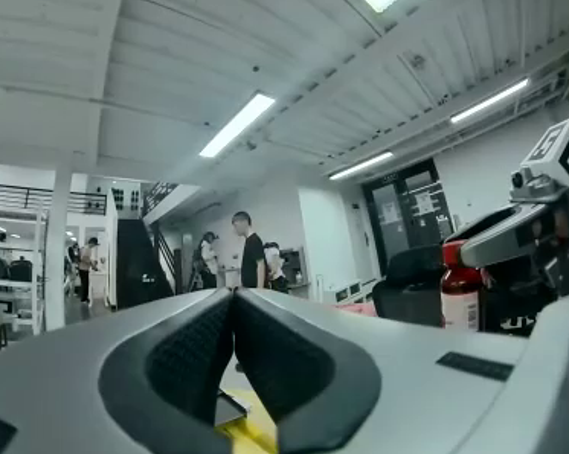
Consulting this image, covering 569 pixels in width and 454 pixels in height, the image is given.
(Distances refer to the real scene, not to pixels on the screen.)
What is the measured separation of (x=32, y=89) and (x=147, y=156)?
192.3 cm

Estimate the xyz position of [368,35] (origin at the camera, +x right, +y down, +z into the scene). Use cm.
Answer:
(84.4, -162.4, 161.8)

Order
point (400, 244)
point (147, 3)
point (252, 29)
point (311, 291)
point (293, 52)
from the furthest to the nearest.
point (400, 244) > point (311, 291) > point (293, 52) > point (252, 29) > point (147, 3)

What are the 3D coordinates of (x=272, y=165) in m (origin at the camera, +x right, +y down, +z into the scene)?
(-0.212, -1.177, 4.347)

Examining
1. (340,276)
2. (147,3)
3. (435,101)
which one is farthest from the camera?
(340,276)

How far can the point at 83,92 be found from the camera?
143.7 centimetres

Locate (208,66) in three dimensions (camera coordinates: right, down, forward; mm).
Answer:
(-626, -1403, 1621)

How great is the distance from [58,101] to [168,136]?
4.676 feet

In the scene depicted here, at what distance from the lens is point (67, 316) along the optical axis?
9.783 ft

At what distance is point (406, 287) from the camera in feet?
4.158

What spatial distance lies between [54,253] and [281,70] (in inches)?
138.27

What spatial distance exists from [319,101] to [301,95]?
24.5 cm

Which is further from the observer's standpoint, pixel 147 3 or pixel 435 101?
pixel 435 101

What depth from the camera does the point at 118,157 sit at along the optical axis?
2857 mm

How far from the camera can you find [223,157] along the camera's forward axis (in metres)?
3.603

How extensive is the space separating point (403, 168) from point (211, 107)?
4767 mm

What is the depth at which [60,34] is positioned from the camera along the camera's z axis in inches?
31.21

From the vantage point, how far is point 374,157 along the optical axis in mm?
3619

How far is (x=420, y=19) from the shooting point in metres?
1.375

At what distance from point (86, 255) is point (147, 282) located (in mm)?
3316

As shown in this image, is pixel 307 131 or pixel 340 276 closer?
pixel 307 131

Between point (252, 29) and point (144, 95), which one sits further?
point (144, 95)

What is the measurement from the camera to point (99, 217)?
21.455ft
